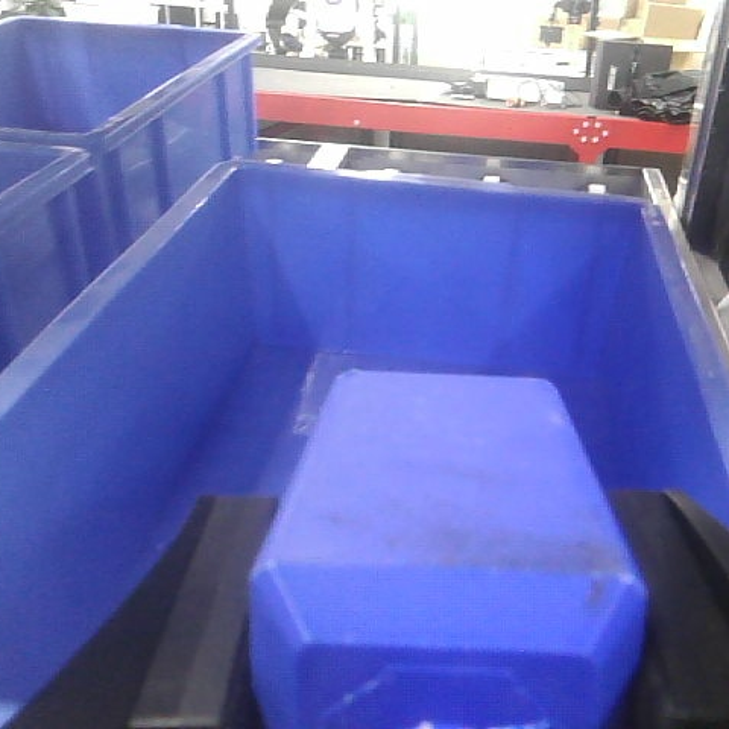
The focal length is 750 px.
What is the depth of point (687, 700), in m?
0.069
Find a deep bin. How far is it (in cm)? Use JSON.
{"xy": [173, 388], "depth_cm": 50.4}
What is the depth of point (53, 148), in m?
0.585
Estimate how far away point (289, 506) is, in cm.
8.5
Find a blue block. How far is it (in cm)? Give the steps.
Position in the image: (447, 577)
Edge pixels: (263, 549), (626, 549)
Size in pixels = 626 - 263 = 363 px
Actual size ~ 3.8 cm
Distance from the camera = focal length * actual size / size in pixels = 750 * 3.8 / 363 = 7.9 cm
